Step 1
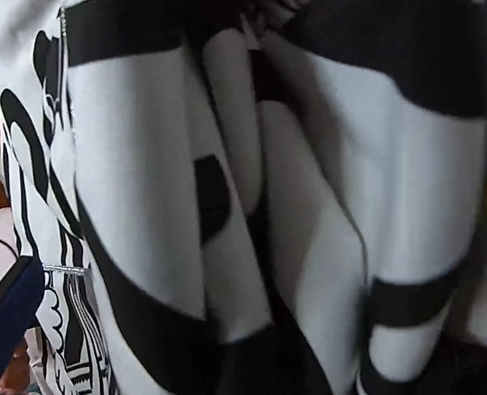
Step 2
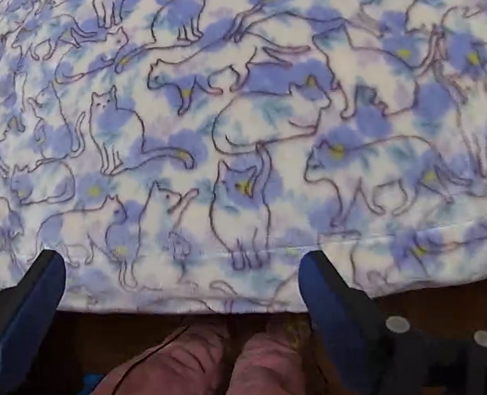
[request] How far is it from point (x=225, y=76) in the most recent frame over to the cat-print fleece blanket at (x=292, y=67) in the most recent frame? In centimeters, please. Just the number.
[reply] 6.8
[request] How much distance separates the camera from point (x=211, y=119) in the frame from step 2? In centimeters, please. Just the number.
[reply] 32.5
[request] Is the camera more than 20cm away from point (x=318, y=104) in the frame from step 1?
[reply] No
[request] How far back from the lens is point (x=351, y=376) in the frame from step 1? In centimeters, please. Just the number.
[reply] 8.1
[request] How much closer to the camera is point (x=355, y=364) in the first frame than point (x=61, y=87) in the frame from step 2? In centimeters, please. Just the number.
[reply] 28.8
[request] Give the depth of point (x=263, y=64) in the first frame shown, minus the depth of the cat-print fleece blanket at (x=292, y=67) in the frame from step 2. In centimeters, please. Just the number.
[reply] -23.4
